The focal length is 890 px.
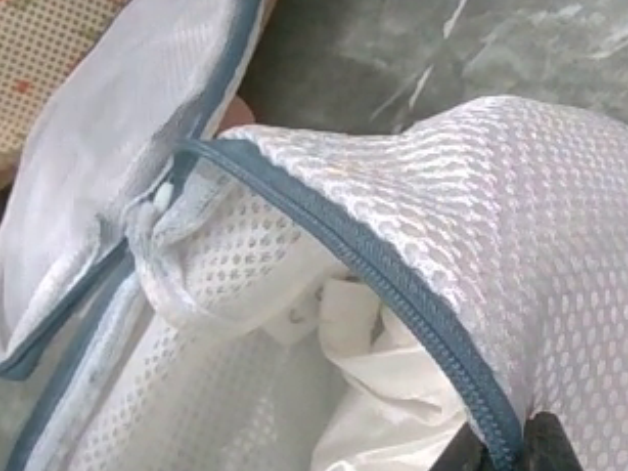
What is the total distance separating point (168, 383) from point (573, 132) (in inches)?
4.86

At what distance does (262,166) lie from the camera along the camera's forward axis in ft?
0.542

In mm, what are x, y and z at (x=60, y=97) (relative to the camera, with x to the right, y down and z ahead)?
(-77, -43, 318)

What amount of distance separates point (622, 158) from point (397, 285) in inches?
2.85

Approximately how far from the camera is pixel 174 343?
0.771 feet

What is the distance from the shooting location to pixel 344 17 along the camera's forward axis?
35.8 centimetres

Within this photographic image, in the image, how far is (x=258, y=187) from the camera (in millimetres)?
163

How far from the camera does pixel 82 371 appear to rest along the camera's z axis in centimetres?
24.6

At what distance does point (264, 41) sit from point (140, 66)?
100 mm

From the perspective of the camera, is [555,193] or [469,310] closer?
[469,310]

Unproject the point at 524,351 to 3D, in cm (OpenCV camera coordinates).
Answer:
(3.3, 1.8, 13.7)

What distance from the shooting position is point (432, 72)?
0.328 meters

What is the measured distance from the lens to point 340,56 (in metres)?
0.355

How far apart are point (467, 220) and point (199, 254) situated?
0.293ft

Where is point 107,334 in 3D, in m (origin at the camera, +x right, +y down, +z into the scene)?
(-0.050, 0.025, 0.242)

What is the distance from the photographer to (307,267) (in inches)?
8.47

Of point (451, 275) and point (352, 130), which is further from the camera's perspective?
point (352, 130)

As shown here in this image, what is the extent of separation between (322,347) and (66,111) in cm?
12.2

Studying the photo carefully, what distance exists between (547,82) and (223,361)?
145mm

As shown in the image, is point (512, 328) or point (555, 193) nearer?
point (512, 328)

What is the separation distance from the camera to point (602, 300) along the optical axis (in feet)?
0.500

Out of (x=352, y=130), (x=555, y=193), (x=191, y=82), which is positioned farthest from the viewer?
(x=352, y=130)

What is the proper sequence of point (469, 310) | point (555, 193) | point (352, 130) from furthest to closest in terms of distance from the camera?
point (352, 130)
point (555, 193)
point (469, 310)
